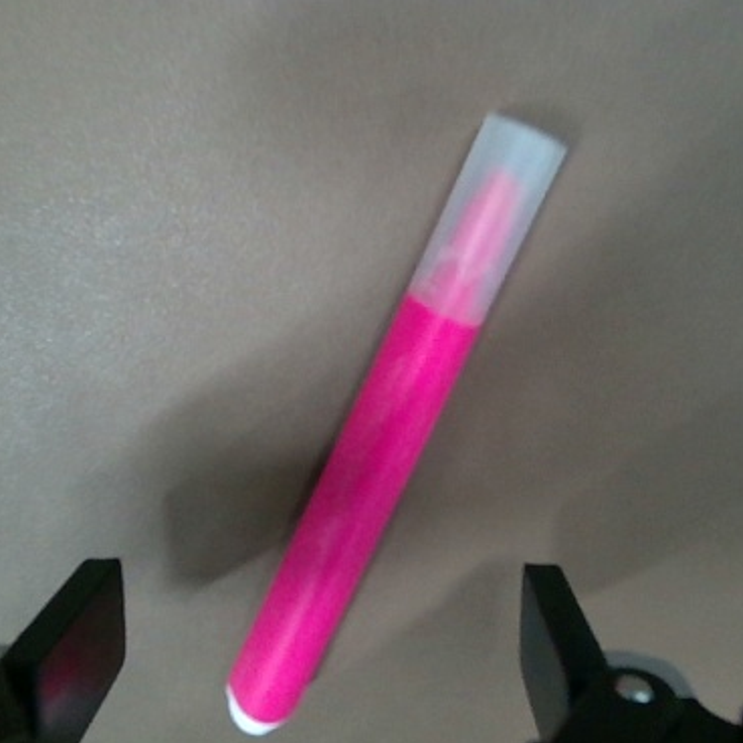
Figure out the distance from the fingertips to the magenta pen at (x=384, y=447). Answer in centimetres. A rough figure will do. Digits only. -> 4
